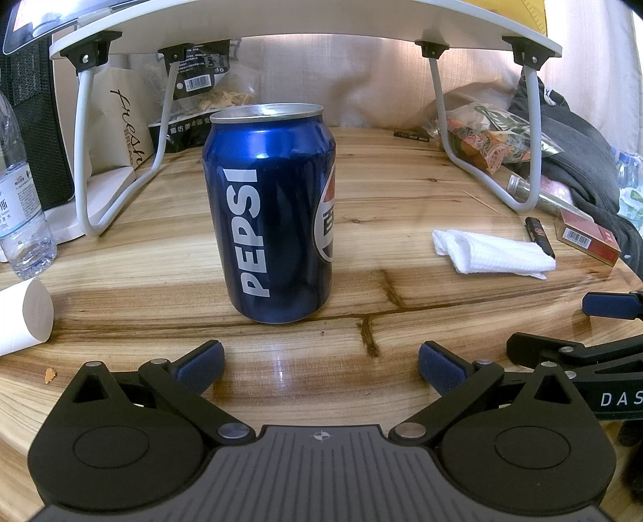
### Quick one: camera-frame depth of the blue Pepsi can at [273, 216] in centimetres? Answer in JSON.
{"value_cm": 12.9}

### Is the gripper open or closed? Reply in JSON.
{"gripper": "open"}

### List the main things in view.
Soda can, white cloth, plastic bottle, white paper cup or roll, small red box, snack bags, white stand, gripper.

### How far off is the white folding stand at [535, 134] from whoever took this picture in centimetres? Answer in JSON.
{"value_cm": 21.9}

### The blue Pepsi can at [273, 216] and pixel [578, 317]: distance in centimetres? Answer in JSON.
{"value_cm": 23.5}

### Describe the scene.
A black gripper with blue-tipped fingers faces a cluttered wooden desk with a blue soda can standing on it. Behind the can is a small white raised table with looped metal legs. A folded white cloth, a plastic bottle, packaged snacks and other small items lie around.

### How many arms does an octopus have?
An octopus has eight arms.

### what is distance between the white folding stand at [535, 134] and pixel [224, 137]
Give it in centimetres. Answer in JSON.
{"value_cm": 28.5}

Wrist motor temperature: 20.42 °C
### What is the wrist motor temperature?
The wrist motor temperature is 20.42 °C.

